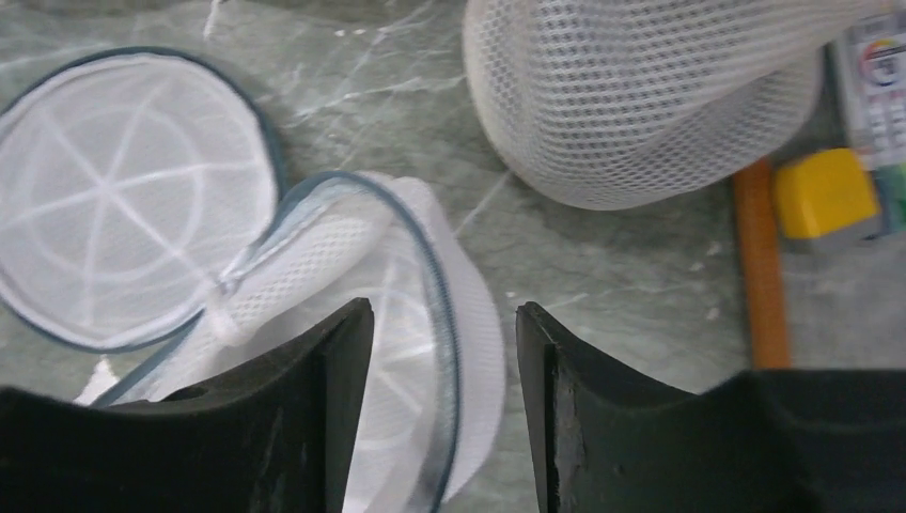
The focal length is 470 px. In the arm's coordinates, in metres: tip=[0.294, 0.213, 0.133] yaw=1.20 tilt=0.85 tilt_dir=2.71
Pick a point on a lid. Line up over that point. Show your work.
Lid: pixel (140, 162)
Going straight down, the gripper lands at: (437, 280)
Error right in the picture ≈ -0.156 m
Error up in the picture ≈ 0.064 m
Picture right, in the arm's axes = (cos(yaw), sin(yaw)) = (cos(1.20), sin(1.20)) = (0.362, 0.932)
Picture up, in the arm's axes = (-sin(yaw), cos(yaw)) = (-0.932, 0.362)
Move = error right × picture right + error up × picture up = -0.156 × (0.362, 0.932) + 0.064 × (-0.932, 0.362) = (-0.116, -0.122) m
Target = tip + move = (0.294, 0.213) + (-0.116, -0.122) = (0.178, 0.091) m
Length of the move = √((-0.116)² + (-0.122)²) = 0.168 m
Lined up already (within 0.02 m)? 0.168 ≥ 0.02, so no
